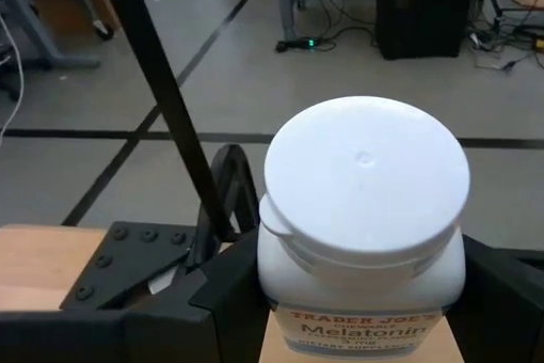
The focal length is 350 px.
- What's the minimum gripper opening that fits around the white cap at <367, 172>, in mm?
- 38 millimetres
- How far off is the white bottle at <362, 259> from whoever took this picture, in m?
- 0.061 metres
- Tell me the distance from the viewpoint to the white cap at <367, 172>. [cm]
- 6.5 centimetres
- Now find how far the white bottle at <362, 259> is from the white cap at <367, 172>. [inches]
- 0.6 inches
